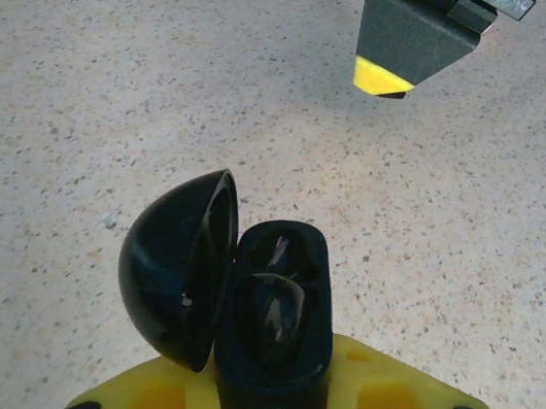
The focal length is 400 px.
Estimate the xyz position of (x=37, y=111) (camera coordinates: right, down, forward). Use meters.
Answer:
(-0.140, -0.055, 0.237)

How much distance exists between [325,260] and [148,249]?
39 mm

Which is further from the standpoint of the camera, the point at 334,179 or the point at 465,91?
the point at 465,91

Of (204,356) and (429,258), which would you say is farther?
(429,258)

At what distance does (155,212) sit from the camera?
0.070m

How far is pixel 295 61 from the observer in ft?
0.974

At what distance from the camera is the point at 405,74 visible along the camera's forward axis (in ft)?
0.678

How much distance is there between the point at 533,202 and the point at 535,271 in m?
0.052

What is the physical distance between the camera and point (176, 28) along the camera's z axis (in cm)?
29.6

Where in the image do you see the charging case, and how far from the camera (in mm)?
(275, 306), 62 mm

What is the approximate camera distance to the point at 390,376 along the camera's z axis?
0.068 meters

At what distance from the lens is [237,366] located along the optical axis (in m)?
0.062

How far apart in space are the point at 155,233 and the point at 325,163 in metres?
0.195

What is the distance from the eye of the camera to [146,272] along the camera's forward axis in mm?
60

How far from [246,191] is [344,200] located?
0.058m

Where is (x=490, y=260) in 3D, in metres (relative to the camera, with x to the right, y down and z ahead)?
(0.127, 0.032, 0.232)

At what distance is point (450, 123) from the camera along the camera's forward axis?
0.288 meters

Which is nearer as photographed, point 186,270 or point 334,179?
point 186,270
